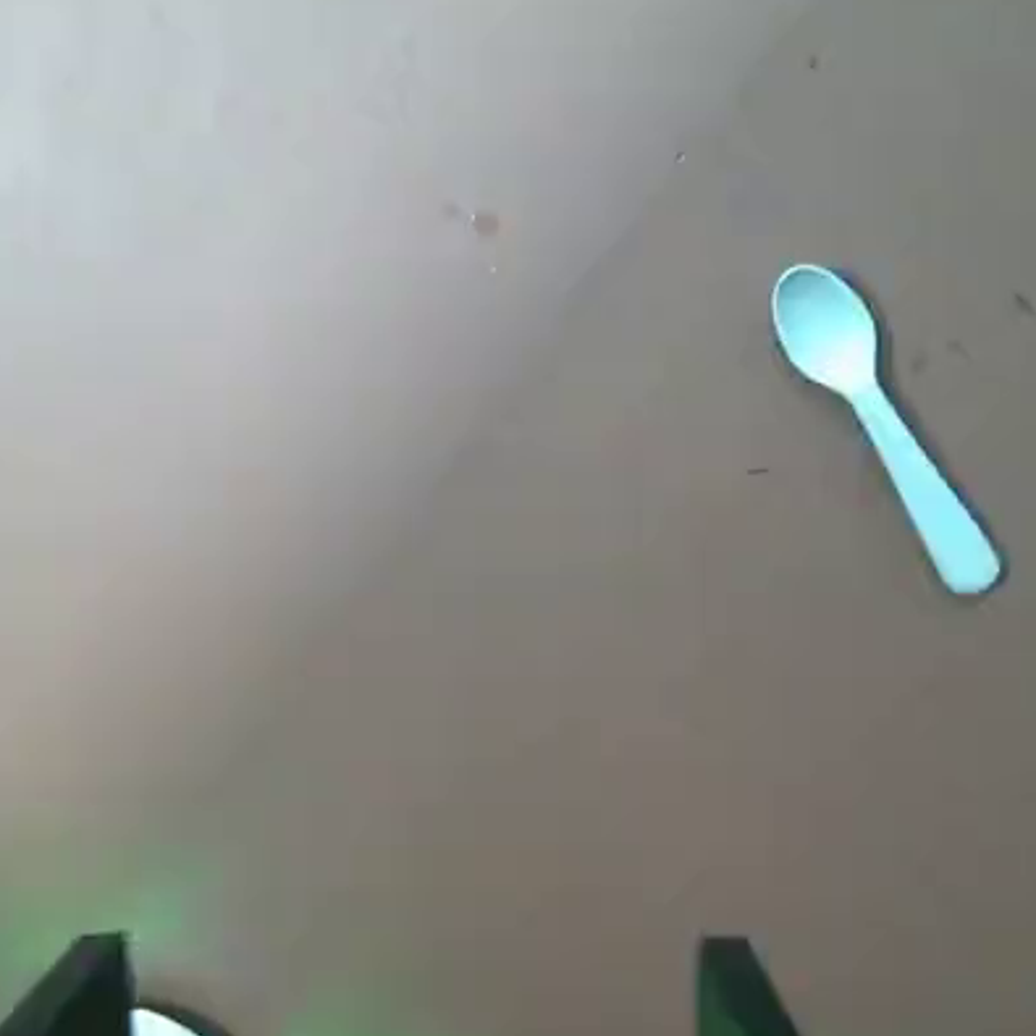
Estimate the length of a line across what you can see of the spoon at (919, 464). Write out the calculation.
Real size ~ 15.7 cm
Opposite edges: (787, 273), (998, 577)
Size in the image = sqrt((998 - 787)**2 + (577 - 273)**2) = 370 px
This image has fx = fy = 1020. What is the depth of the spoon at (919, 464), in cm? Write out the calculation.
Distance = focal length * real size / size in the image = 1020 * 15.7 / 370 = 43.3 cm
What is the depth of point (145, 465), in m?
0.510
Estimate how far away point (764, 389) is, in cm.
42.6
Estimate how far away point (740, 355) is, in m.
0.423
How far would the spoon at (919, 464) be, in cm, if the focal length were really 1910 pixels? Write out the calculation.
Distance = focal length * real size / size in the image = 1910 * 15.7 / 370 = 81.0 cm
